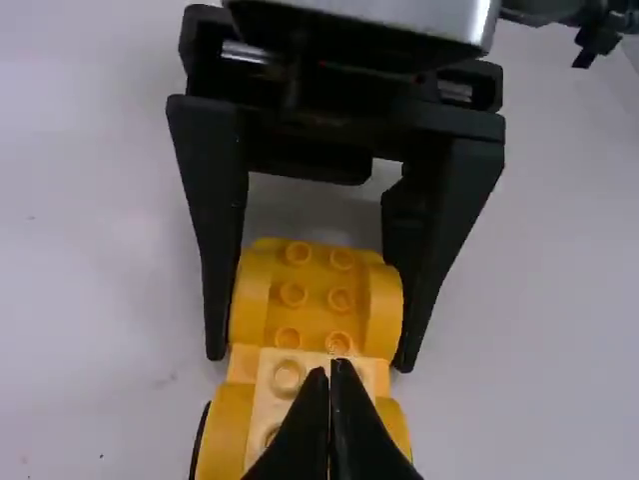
d(the surface at [586, 285], the surface at [468, 166]): 11.3 cm.
depth of the surface at [586, 285]: 18.1 cm.
point-to-point distance the surface at [592, 144]–the surface at [381, 175]: 14.9 cm.
closer one (the surface at [381, 175], the surface at [468, 166]): The surface at [468, 166].
the surface at [9, 327] camera range: 13.1 cm.
